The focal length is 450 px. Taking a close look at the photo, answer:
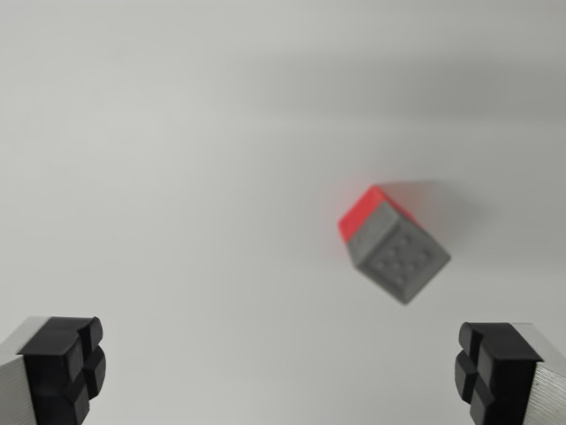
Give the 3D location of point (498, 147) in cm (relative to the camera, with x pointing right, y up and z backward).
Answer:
(20.2, 6.5, -43.7)

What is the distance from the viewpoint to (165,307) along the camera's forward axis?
48.2 cm

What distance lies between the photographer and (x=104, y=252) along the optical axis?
46.5cm

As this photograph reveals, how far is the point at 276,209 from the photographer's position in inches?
17.83

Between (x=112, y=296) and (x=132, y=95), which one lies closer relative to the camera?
(x=132, y=95)

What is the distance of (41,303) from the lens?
480 millimetres

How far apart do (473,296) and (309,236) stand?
18.7 cm

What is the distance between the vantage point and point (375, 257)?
356mm

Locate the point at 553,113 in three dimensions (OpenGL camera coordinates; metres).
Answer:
(0.250, 0.095, -0.429)

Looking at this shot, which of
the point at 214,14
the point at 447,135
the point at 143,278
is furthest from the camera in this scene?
the point at 143,278

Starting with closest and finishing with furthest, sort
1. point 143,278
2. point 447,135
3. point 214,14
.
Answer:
1. point 214,14
2. point 447,135
3. point 143,278

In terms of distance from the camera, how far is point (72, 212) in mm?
453

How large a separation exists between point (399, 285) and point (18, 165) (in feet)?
1.24

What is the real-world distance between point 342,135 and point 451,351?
0.27 meters

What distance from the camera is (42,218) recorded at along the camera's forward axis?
0.45m

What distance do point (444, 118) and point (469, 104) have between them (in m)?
0.03

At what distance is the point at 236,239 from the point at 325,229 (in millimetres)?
92

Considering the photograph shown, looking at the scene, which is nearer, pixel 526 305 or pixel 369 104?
pixel 369 104

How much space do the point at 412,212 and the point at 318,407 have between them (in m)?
0.25

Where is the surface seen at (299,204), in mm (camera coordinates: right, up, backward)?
(10, 9, -452)

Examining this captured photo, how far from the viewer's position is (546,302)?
0.48m

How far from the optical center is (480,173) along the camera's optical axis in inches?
17.47
